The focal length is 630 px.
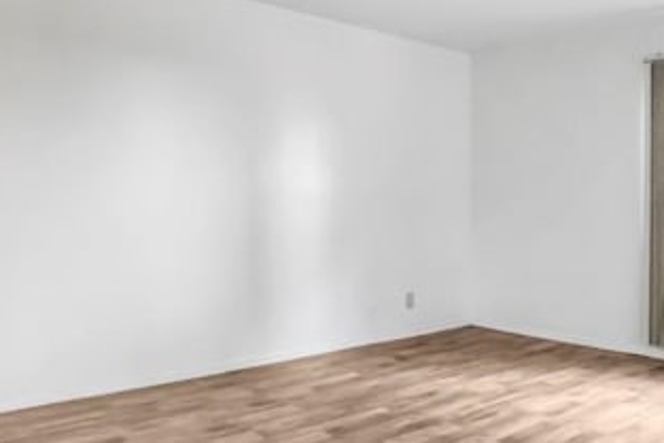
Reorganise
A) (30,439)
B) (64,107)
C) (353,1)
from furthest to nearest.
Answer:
(353,1) > (64,107) > (30,439)

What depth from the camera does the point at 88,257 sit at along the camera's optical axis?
3611mm

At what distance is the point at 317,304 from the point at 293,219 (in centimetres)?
66

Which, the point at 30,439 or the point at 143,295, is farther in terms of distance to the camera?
the point at 143,295

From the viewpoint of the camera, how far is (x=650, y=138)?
4.37 meters

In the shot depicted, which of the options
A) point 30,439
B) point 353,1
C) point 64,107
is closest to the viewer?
point 30,439

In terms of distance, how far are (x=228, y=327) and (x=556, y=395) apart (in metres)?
2.06

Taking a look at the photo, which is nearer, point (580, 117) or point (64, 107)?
point (64, 107)

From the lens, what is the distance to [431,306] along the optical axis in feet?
17.7

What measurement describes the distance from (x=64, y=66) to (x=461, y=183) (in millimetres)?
3361

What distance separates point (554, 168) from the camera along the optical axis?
16.2 ft

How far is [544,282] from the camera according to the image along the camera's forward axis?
5.05 meters

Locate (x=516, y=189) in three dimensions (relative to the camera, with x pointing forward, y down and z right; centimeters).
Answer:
(523, -27, 155)

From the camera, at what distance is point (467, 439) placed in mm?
2938

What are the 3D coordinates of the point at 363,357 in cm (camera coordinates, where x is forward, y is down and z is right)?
(455, 96, 24)

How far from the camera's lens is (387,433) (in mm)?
3033

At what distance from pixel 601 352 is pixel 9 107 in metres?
4.14

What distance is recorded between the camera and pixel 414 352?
184 inches

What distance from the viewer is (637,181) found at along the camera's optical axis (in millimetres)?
4440

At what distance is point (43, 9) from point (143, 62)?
1.92 feet

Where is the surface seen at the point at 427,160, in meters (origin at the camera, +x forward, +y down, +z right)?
(5.30, -0.53, 0.81)

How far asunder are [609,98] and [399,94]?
160cm
